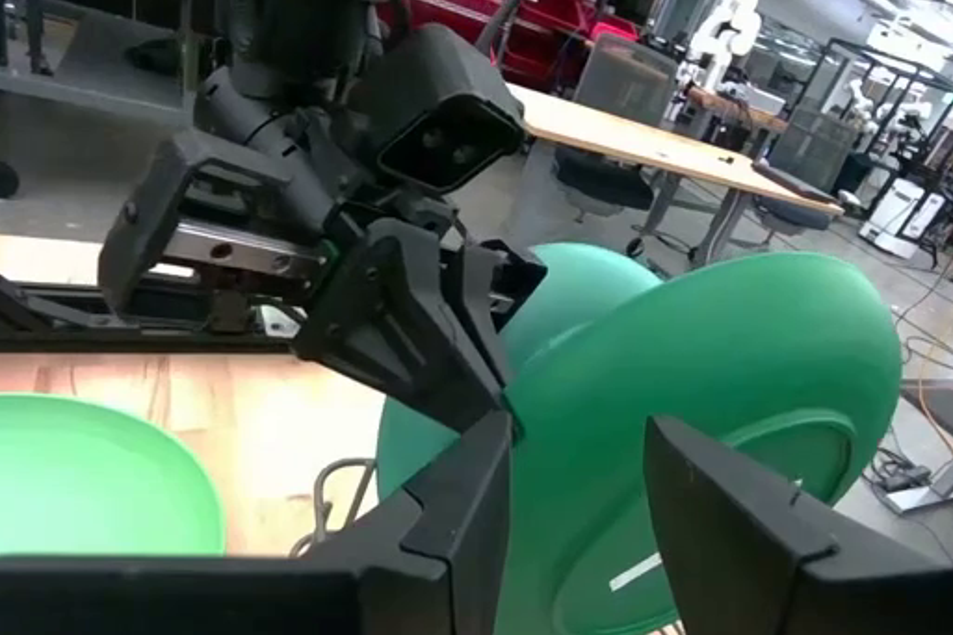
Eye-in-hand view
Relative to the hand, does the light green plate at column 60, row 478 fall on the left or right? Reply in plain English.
Confirmed: left.
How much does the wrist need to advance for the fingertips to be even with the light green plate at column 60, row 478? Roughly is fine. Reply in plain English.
22 cm ahead.
